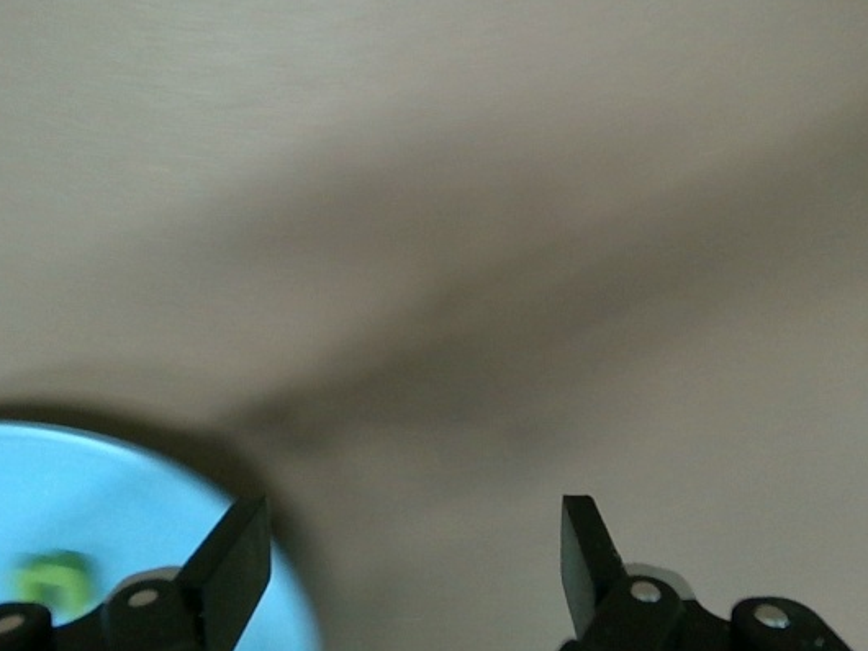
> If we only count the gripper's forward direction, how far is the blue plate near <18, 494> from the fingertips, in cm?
About 4.7 cm.
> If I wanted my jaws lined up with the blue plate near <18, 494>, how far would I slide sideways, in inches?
Left: 5.4 in.
